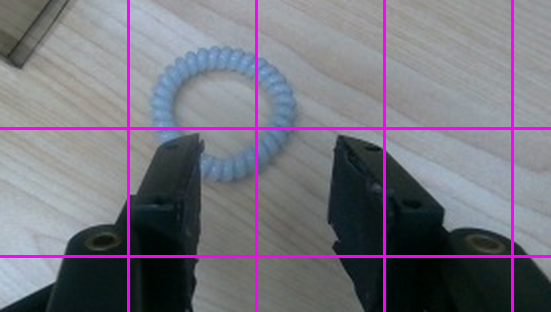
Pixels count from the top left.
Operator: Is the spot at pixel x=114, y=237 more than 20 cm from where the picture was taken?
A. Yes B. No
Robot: B. No
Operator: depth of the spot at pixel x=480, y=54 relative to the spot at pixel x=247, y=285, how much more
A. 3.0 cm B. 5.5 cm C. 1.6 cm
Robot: A. 3.0 cm
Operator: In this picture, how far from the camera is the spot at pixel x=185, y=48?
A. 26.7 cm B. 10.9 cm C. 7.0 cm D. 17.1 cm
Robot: D. 17.1 cm
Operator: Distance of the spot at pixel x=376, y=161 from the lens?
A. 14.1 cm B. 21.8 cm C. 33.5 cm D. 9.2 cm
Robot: D. 9.2 cm
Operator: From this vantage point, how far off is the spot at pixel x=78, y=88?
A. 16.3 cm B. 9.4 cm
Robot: A. 16.3 cm
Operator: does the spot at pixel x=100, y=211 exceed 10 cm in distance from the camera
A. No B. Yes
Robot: B. Yes
